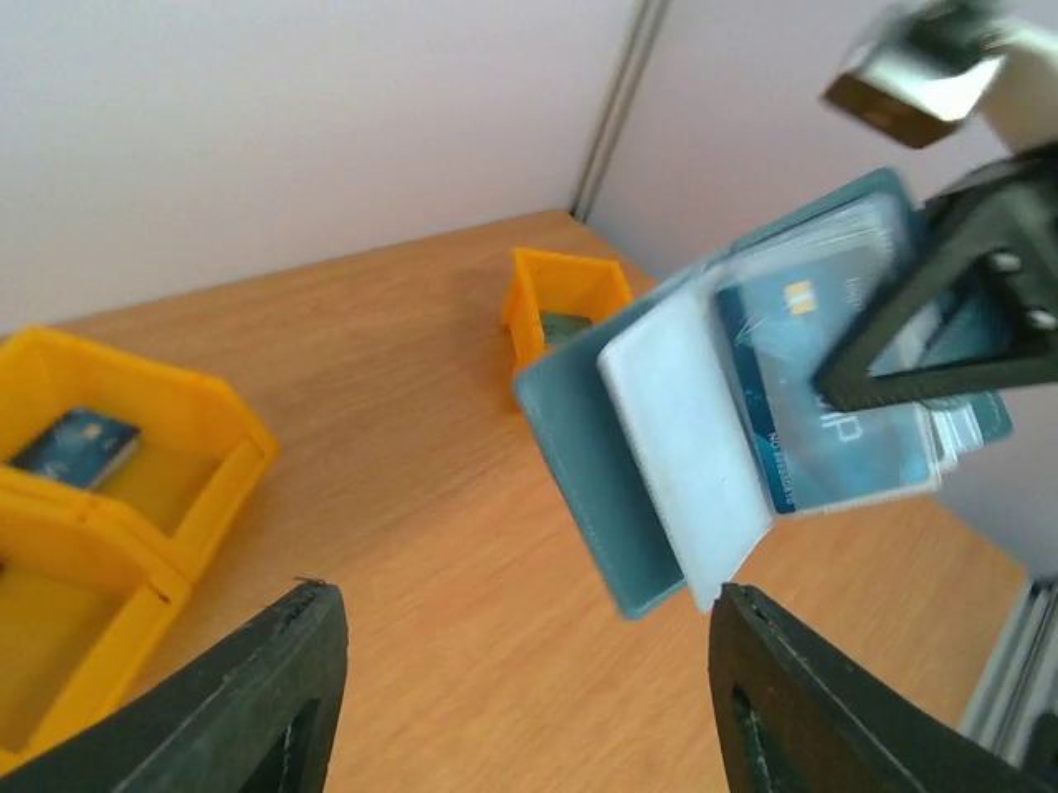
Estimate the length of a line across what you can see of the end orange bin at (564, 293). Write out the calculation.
Real size ≈ 12.5 cm
Opposite edges: (501, 319), (602, 260)
Size in the image = sqrt((602 - 501)^2 + (319 - 260)^2) = 117 px
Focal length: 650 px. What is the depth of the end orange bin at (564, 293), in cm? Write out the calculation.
Distance = focal length * real size / size in the image = 650 * 12.5 / 117 = 69.4 cm
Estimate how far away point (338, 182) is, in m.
0.65
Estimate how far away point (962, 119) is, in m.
0.20
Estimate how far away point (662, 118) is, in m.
0.82
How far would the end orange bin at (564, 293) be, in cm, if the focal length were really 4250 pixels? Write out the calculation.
Distance = focal length * real size / size in the image = 4250 * 12.5 / 117 = 454.1 cm
